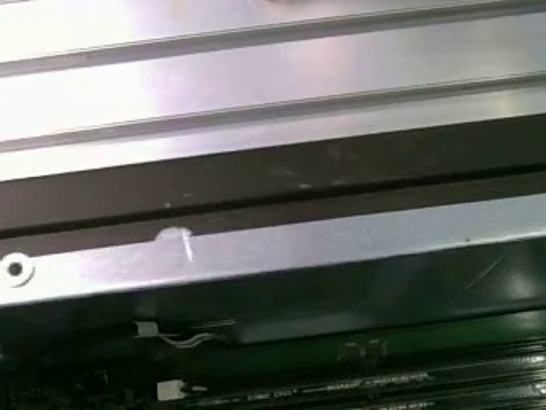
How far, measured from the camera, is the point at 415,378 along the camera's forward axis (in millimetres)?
227

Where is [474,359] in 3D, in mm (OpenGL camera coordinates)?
(74, -57, -228)

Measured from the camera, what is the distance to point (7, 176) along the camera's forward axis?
0.276 m

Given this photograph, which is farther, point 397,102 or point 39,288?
point 397,102

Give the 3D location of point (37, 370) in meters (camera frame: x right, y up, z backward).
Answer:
(-0.086, -0.060, -0.230)

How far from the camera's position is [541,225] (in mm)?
91

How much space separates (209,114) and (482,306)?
0.143 m

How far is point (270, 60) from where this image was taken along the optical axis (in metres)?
0.299

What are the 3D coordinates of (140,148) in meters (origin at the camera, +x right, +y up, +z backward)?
(-0.057, 0.024, -0.283)

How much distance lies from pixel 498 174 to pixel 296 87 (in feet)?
0.675

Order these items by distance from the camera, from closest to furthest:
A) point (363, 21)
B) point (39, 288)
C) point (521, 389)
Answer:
point (39, 288) → point (521, 389) → point (363, 21)

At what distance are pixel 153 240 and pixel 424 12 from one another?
0.247m

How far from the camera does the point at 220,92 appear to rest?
0.293m

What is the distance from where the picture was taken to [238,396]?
22.9cm

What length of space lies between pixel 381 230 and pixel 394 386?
15.2 centimetres

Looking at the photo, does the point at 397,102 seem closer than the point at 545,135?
No

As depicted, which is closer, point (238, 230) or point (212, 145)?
point (238, 230)

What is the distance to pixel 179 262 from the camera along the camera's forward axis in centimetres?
9.2

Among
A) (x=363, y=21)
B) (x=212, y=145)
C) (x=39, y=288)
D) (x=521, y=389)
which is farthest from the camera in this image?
(x=363, y=21)

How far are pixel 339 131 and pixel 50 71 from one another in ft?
0.438

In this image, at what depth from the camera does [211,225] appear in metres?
0.093

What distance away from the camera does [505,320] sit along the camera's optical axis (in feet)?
0.758

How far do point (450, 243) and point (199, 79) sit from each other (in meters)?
0.223
